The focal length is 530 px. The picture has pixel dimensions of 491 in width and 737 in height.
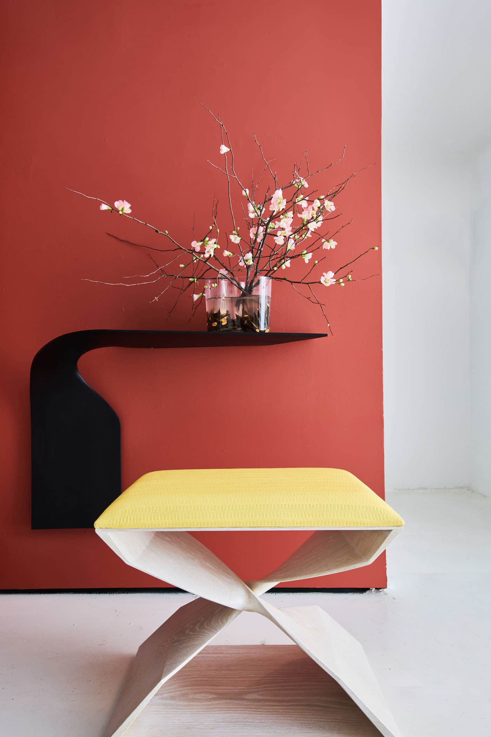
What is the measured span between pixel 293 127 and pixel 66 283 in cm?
111

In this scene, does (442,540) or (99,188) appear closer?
(99,188)

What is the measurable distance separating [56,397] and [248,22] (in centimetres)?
167

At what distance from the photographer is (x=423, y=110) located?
11.7ft

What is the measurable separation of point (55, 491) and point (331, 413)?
3.67 ft

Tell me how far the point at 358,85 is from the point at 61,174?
1.25 metres

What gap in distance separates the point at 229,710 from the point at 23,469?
4.14ft

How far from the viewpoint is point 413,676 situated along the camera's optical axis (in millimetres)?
1453

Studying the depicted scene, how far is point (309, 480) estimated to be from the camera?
4.47 ft

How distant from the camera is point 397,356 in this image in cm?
410

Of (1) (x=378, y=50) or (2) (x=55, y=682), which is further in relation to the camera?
(1) (x=378, y=50)

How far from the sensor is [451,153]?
13.3ft

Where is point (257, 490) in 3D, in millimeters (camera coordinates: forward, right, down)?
(1235, 29, 286)

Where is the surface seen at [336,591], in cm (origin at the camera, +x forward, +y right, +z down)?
(209, 36, 89)

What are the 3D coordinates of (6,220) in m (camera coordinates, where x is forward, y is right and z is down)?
(2.13, -0.96, -0.59)

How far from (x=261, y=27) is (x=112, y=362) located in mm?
1475

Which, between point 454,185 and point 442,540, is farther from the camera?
point 454,185

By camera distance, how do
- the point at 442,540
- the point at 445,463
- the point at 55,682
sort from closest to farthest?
the point at 55,682 < the point at 442,540 < the point at 445,463

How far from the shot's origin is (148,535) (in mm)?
1295

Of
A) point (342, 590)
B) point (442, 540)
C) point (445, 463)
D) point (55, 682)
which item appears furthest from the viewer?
point (445, 463)

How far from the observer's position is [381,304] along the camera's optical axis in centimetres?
211

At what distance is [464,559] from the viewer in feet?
7.96

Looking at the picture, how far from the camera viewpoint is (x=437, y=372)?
4.07 metres
